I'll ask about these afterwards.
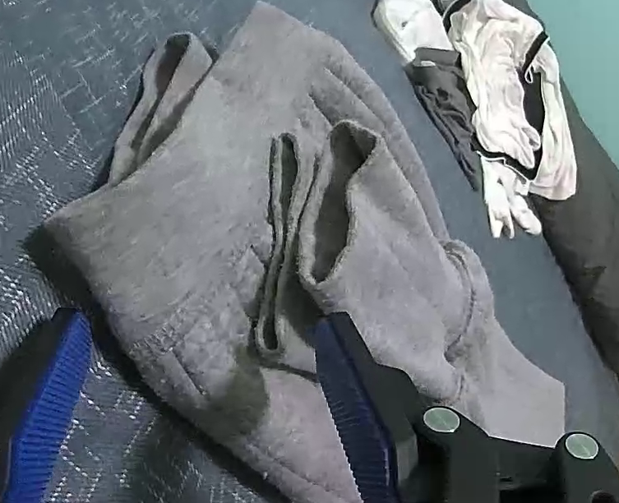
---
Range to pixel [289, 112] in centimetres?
19.0 cm.
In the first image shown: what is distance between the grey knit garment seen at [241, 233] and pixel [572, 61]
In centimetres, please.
119.9 cm.
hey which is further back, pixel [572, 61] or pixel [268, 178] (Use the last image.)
Pixel [572, 61].
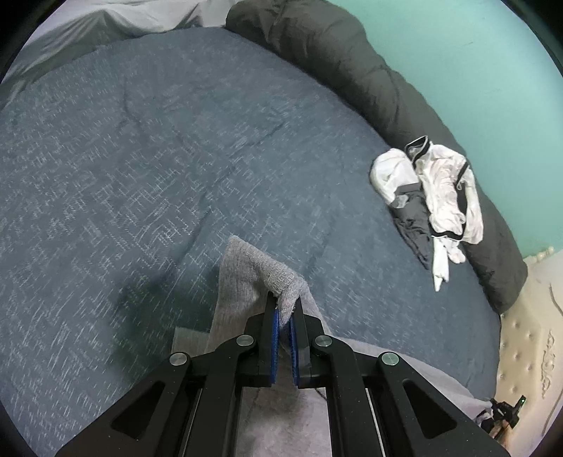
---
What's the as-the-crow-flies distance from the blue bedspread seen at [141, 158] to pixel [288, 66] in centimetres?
49.5 cm.
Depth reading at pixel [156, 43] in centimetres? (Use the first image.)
19.6 cm.
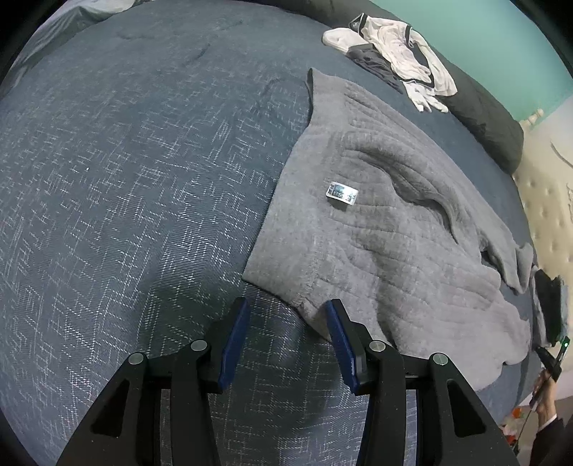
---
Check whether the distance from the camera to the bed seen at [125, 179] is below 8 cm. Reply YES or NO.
NO.
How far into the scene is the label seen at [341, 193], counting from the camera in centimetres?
16.2 cm.
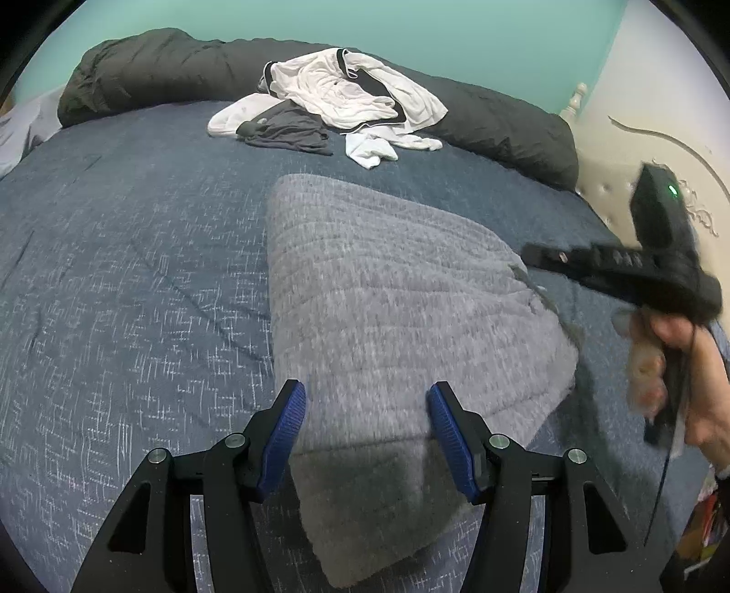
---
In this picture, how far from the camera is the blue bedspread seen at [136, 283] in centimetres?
16.4 cm.
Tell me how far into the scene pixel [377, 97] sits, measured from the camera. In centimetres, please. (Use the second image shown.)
43.9 cm.
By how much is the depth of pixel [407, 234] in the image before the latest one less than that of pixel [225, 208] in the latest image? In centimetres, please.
9.9 cm.
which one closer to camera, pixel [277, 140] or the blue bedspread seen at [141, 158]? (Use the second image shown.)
The blue bedspread seen at [141, 158].
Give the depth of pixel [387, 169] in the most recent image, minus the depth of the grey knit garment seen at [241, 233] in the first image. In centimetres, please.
28.9 cm.
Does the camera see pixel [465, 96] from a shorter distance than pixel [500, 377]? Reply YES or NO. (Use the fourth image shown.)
NO.
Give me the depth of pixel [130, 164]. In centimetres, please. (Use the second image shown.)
17.5 cm.
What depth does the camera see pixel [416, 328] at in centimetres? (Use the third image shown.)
14.5 cm.
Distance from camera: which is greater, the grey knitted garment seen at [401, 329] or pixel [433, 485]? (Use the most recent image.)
The grey knitted garment seen at [401, 329].
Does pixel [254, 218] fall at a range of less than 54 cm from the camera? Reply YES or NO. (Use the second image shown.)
YES.
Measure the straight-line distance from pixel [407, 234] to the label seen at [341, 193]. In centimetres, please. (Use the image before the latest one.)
6.0 cm.
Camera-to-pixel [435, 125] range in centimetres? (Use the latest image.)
65.6 cm.
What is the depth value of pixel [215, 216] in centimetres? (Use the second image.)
20.8 cm.
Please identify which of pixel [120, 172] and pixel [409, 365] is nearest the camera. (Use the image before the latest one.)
Pixel [409, 365].
